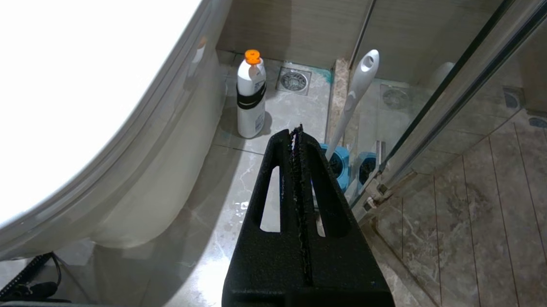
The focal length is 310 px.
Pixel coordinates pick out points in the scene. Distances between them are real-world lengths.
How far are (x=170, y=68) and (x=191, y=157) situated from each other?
0.36m

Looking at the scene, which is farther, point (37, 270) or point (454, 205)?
point (454, 205)

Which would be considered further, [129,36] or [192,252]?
[192,252]

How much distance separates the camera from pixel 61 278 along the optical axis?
618 millimetres

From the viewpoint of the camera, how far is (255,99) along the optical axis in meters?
0.70

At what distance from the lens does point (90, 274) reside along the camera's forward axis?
24.76 inches

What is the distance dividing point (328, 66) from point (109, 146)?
0.79 metres

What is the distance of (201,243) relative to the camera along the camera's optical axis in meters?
0.68

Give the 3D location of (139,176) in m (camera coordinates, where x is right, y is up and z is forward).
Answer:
(-0.182, -0.031, 0.410)

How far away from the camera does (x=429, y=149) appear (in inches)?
13.16

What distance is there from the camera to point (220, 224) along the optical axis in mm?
705

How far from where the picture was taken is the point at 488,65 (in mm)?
249

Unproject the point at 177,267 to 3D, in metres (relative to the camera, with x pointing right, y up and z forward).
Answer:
(-0.207, -0.243, 0.650)

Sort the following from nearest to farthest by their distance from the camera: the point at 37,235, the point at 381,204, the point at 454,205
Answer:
the point at 37,235 → the point at 381,204 → the point at 454,205

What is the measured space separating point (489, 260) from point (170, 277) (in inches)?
27.51

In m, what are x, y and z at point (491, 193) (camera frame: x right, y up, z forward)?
(0.547, -0.101, 0.796)

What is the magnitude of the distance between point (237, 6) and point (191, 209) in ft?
1.84

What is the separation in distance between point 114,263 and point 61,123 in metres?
0.44

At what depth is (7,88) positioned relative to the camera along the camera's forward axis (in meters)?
0.33

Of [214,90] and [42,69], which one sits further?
[214,90]

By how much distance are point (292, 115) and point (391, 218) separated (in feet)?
1.24

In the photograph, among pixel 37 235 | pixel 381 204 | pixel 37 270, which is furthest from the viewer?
pixel 37 270

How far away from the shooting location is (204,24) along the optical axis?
45.3cm
